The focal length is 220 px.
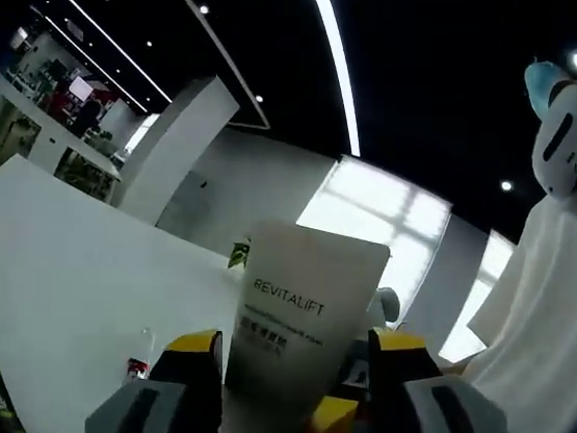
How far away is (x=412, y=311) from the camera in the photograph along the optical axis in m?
2.081

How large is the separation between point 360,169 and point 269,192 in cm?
133.3

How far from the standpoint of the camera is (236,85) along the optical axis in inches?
110.85

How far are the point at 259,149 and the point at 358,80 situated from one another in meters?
2.031

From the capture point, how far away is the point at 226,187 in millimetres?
3389

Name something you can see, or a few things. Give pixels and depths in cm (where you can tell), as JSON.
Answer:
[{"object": "white tube", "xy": [304, 333], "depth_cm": 7.1}, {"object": "white table", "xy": [64, 270]}, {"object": "red cap", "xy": [138, 365], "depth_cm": 20.9}]

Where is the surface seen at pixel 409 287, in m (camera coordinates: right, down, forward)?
(1.423, 0.820, 2.215)

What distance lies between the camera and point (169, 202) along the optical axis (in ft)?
11.808

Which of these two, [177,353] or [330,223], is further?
[330,223]

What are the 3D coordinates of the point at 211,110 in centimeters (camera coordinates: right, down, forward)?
(-107.8, -149.5, 270.8)

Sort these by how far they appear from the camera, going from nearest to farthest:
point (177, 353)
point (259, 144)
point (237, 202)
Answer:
point (177, 353)
point (237, 202)
point (259, 144)

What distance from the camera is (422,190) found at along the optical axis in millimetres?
2585

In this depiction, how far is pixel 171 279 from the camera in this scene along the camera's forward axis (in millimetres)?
675

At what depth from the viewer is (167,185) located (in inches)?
105.42

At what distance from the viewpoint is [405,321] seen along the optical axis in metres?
2.063

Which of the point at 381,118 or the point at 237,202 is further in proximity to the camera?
the point at 237,202

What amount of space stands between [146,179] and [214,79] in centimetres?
161.5

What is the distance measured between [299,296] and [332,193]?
2.935 m
